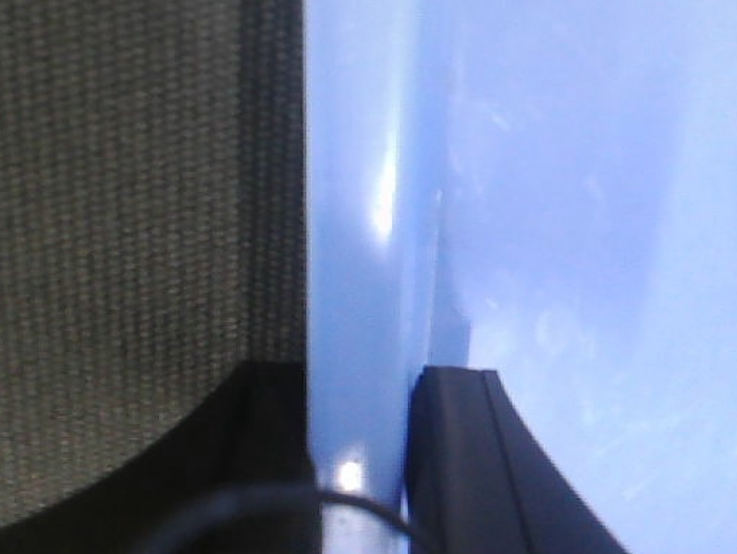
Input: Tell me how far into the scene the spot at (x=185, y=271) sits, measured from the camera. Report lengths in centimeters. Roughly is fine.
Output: 12
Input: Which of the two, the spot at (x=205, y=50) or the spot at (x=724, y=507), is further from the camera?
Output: spot at (x=724, y=507)
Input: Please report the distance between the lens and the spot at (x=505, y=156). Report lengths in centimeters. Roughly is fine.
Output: 11
